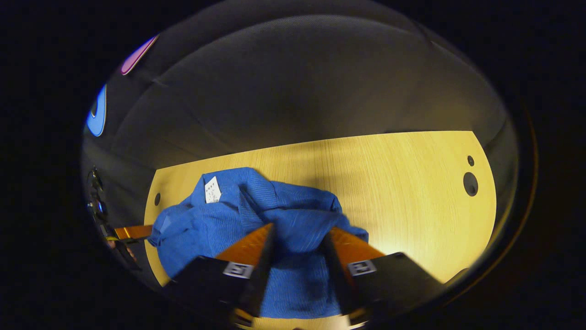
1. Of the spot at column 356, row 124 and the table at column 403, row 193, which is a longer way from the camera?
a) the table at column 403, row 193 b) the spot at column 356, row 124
b) the spot at column 356, row 124
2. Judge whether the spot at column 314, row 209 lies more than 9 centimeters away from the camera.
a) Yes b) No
a) Yes
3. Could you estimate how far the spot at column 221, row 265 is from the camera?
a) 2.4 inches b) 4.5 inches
a) 2.4 inches
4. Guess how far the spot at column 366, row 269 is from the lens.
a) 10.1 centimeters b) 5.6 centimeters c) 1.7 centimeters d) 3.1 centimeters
b) 5.6 centimeters
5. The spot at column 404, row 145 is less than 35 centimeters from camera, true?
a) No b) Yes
b) Yes
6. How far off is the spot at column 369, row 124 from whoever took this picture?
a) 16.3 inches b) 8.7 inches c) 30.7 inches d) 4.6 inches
b) 8.7 inches
